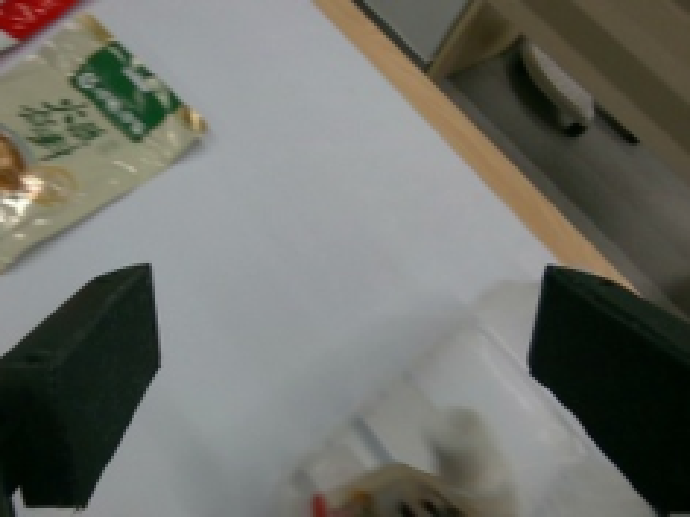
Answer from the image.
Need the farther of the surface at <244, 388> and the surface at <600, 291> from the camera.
The surface at <244, 388>

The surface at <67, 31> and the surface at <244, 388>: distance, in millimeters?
Around 287 mm

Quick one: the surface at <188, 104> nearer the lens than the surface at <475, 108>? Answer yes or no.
Yes

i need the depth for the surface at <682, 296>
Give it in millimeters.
Around 1572 mm

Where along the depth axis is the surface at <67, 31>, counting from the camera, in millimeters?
Around 322 mm

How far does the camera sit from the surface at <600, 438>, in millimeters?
Around 81 mm

